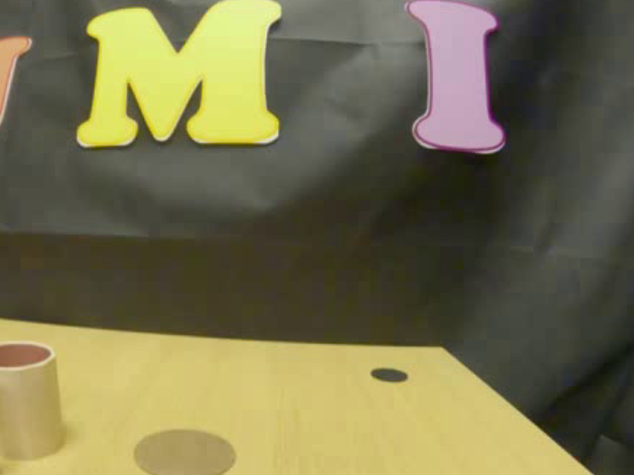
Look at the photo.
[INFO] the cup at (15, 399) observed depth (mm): 280
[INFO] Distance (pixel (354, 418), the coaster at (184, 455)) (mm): 187
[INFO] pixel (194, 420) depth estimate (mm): 415
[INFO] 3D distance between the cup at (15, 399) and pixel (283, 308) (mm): 475
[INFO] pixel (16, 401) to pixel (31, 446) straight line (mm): 51
